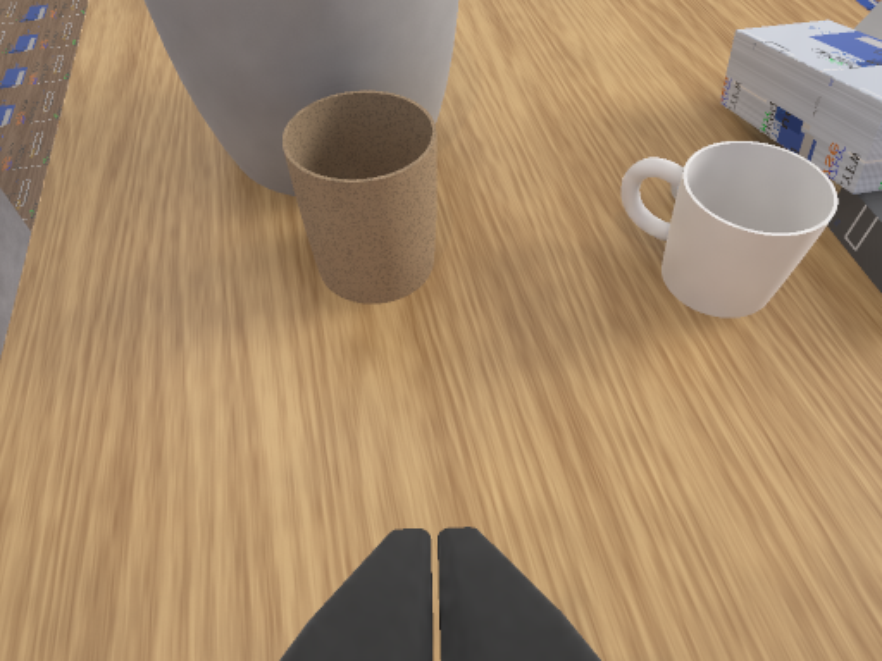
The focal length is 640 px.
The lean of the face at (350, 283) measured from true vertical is 4°.
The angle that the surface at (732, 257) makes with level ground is 86°.
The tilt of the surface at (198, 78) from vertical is 7°.
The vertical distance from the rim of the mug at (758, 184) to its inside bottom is 5.9 centimeters.
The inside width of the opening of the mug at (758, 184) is 6.7 centimeters.
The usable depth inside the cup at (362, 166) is 7.9 centimeters.
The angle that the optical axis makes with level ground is 52°.
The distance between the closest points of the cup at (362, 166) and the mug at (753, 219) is 10.2 centimeters.
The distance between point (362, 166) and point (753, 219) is 21.8 centimeters.
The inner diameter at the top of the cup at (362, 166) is 6.9 centimeters.
